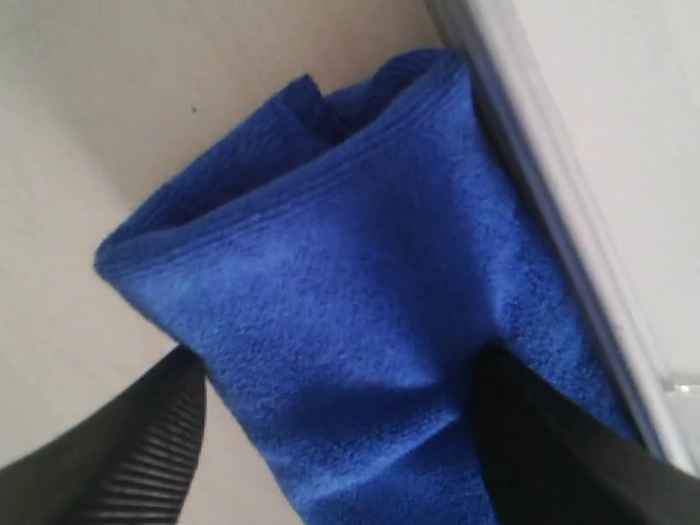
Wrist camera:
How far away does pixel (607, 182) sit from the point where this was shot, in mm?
125
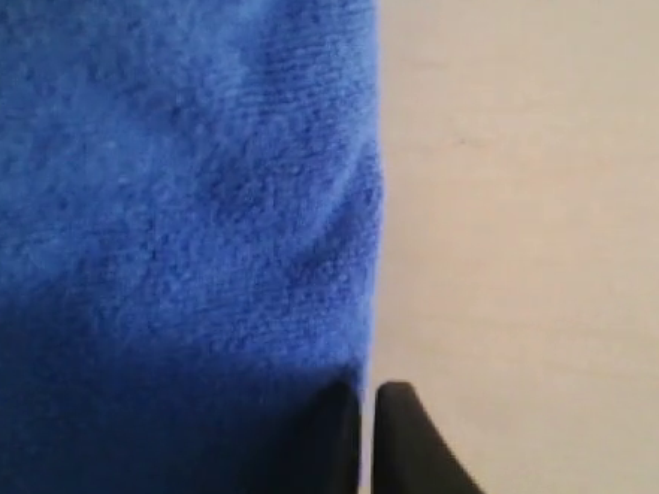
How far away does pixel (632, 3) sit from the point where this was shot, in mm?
123
